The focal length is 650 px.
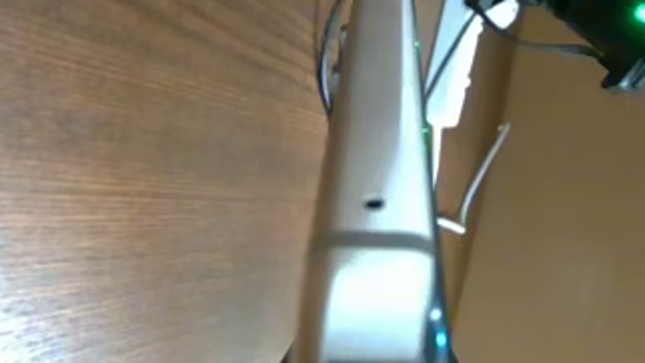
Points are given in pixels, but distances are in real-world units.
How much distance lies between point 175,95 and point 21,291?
96 millimetres

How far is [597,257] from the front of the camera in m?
0.896

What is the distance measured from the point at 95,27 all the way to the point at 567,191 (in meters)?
0.817

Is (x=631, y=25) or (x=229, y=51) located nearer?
(x=229, y=51)

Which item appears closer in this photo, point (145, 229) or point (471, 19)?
point (145, 229)

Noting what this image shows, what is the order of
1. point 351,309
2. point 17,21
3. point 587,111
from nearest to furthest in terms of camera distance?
point 351,309, point 17,21, point 587,111

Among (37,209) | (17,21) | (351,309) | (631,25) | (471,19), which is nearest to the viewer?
(351,309)

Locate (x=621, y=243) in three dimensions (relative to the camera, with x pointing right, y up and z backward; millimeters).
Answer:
(417, -87, -883)

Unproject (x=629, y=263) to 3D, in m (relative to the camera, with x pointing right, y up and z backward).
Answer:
(0.424, -0.114, -0.876)

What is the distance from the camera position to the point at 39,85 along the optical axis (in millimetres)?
221

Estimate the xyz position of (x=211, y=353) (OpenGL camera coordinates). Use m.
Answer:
(-0.058, -0.090, -0.364)

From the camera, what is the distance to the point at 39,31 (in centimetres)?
21.5

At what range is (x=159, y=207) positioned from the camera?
29.4 centimetres

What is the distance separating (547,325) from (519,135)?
27.7 centimetres

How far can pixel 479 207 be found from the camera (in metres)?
0.970

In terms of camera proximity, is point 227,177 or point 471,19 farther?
point 471,19

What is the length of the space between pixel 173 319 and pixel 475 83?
541mm

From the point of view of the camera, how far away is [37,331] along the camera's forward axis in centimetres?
25.0

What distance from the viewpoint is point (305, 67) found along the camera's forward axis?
0.378m

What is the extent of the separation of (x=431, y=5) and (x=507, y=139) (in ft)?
1.540

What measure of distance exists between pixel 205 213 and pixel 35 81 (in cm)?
12.3

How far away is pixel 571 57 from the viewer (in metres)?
0.932

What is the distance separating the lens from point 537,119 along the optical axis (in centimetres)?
95.0
